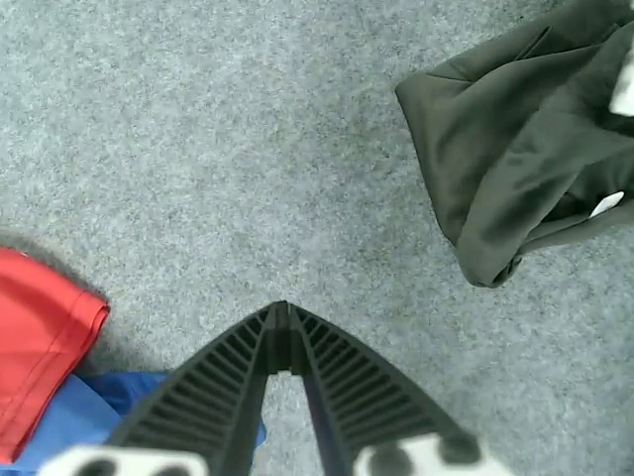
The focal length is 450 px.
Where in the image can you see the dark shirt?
(515,149)

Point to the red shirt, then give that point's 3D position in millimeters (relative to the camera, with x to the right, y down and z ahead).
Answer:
(35, 347), at (-172, 67, 276)

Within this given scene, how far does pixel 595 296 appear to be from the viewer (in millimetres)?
274

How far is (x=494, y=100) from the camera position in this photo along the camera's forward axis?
269mm

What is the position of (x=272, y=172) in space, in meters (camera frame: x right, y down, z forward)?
(-0.029, -0.046, 0.306)

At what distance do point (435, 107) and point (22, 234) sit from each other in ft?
0.990

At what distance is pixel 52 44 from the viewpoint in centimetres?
33.7

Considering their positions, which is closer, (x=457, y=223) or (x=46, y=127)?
(x=457, y=223)

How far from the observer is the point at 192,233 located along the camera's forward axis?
0.309 meters

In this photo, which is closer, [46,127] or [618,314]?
[618,314]

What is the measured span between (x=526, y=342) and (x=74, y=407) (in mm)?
271

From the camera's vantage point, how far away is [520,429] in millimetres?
273

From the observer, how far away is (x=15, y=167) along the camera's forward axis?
332mm

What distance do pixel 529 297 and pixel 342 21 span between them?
0.721ft

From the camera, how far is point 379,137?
29.8cm

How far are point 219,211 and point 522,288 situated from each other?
0.667 ft

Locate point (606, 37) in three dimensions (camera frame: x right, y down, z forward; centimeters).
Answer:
(17.2, -11.9, 26.3)

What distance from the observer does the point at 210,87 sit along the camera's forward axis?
31.7 cm

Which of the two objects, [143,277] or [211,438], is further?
[143,277]
